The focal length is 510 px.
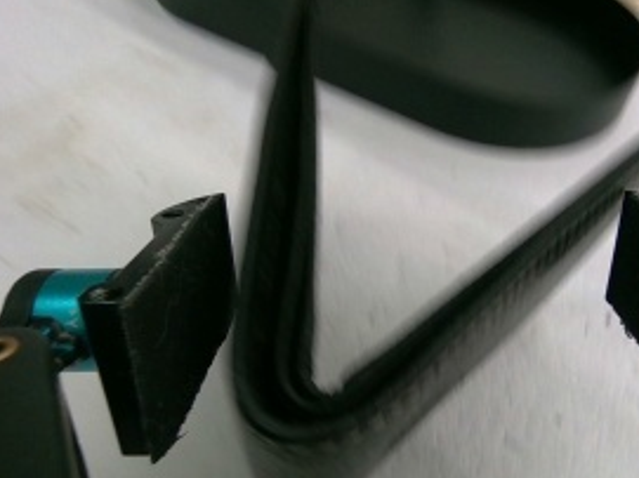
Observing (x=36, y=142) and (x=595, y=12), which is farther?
(x=595, y=12)

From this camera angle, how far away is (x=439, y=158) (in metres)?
0.226

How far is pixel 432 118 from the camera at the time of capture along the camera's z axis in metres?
0.231

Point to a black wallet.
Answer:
(286, 297)

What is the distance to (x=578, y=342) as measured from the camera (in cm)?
16.7

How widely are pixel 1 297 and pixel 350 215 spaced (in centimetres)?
12.2

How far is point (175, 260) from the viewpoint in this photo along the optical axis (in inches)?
3.42

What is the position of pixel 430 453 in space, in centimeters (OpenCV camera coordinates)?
(3.3, 6.3, 14.6)

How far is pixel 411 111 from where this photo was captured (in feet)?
0.772

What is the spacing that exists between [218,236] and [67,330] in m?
0.033

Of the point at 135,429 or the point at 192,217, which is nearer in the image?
the point at 135,429

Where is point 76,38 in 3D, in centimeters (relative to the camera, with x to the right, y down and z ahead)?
(-12.2, -10.2, 27.9)

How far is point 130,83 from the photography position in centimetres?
25.6

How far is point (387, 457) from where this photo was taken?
144 mm

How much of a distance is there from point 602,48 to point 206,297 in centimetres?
28.3

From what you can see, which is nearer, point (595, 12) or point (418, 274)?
point (418, 274)

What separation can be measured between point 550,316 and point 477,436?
5.4 centimetres

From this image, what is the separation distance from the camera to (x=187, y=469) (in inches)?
5.72
